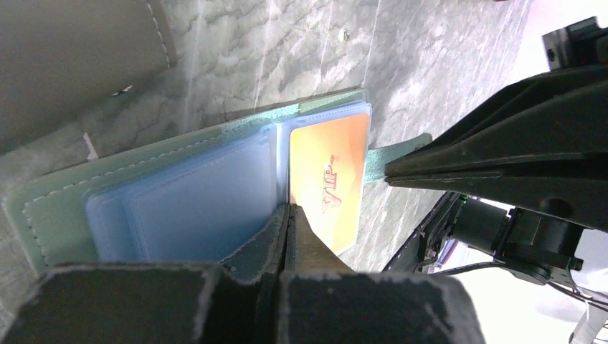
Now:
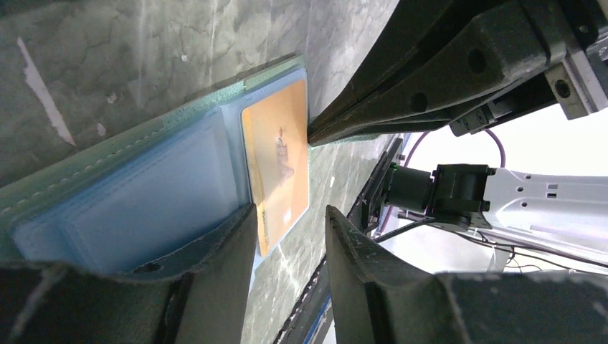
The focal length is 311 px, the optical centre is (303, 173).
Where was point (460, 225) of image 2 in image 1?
[536, 277]
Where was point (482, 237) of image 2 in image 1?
[574, 288]
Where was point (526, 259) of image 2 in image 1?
out of view
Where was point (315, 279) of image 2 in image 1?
hidden
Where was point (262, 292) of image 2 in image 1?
hidden
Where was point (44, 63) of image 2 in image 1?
[104, 147]
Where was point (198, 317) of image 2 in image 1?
on the gripper
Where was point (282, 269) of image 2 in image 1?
hidden
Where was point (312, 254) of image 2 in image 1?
hidden
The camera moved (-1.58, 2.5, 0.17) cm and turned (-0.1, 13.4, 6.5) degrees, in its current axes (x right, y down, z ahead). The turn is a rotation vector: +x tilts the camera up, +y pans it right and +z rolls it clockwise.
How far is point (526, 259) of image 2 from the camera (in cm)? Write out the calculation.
Match in image 1: out of view, so can't triangulate
Depth by eye: about 74.5 cm
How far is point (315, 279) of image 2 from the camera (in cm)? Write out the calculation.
Match in image 1: hidden, so can't triangulate
Depth by eye: about 28.5 cm
